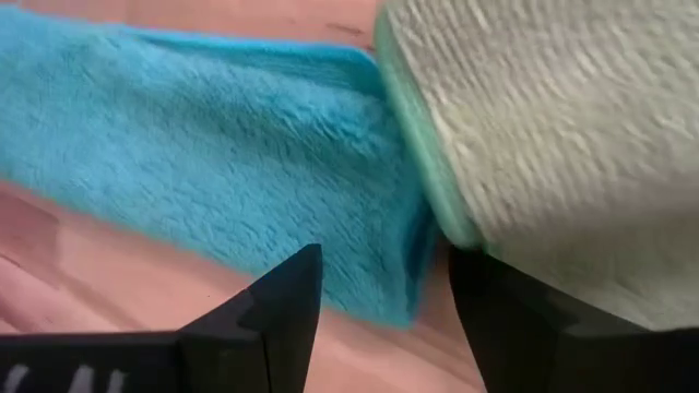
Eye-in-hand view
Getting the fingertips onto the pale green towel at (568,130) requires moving one inch right, two inches up and one inch back.
